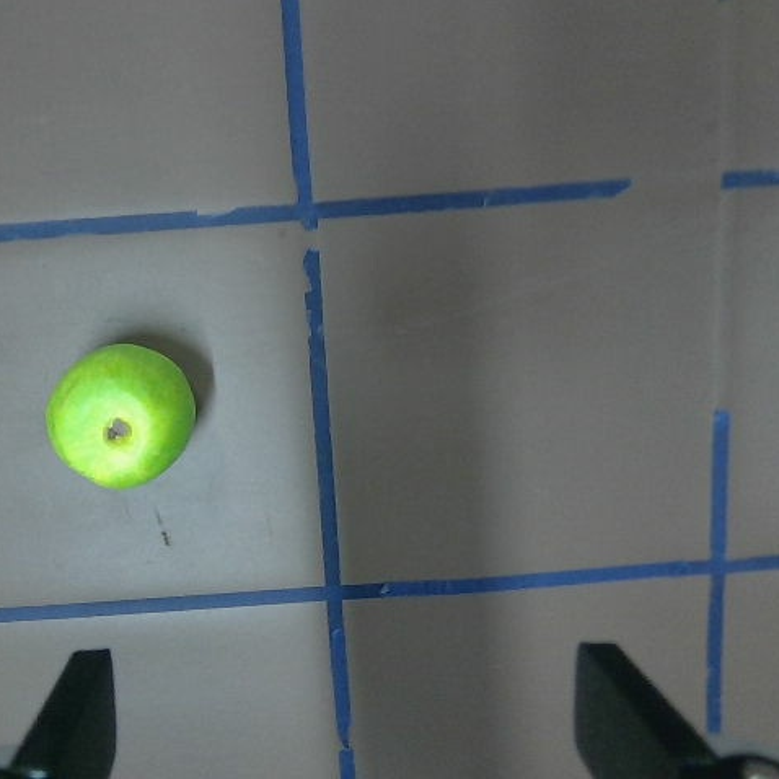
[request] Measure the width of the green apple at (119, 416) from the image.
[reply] 3.0 in
